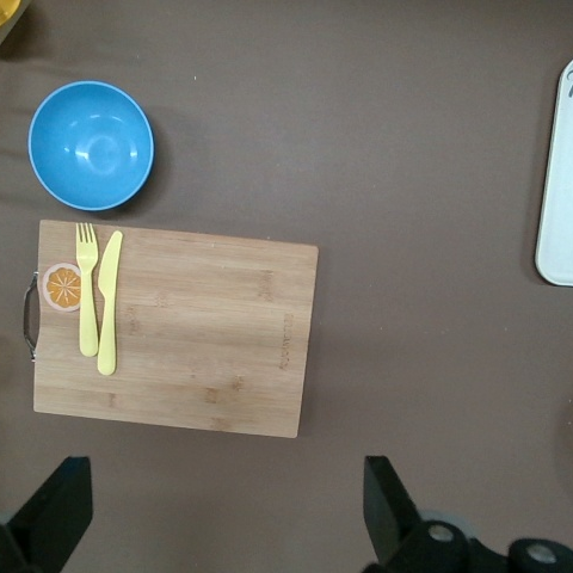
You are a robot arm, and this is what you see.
Need depth of the wooden cutting board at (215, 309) from the camera. Round it. Tell me briefly.
Answer:
About 0.55 m.
Need depth of the orange at (61, 281) from the camera. Round it. Tell me briefly.
Answer:
About 0.55 m.
Sideways move to line up with the wooden cutting board, please. Round it. Answer in a sentence.
Answer:
That's 0.04 m to the left.
I need to center on the orange at (61, 281). Shift left or right? Tell me briefly.
Answer:
From what I can see, left.
